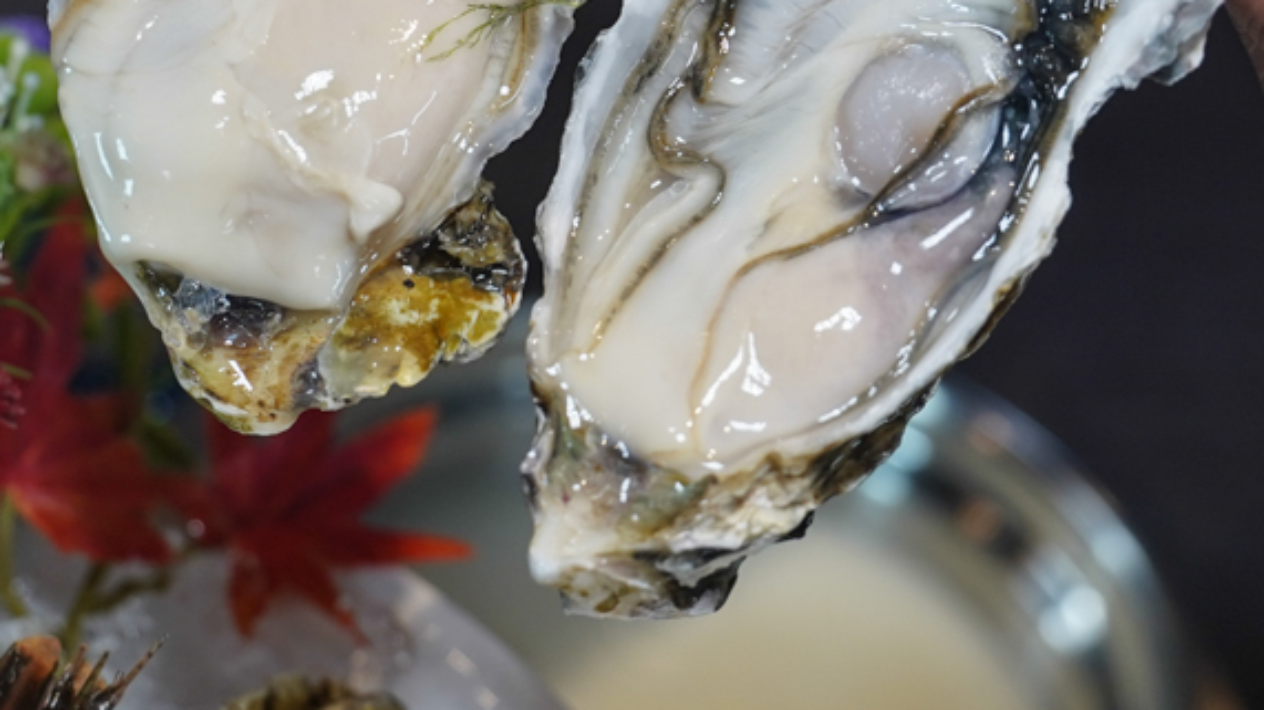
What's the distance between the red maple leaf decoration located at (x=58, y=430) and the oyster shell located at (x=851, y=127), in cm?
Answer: 10 centimetres.
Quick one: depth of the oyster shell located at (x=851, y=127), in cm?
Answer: 24 centimetres.
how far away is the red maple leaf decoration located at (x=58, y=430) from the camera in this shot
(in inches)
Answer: 11 inches.
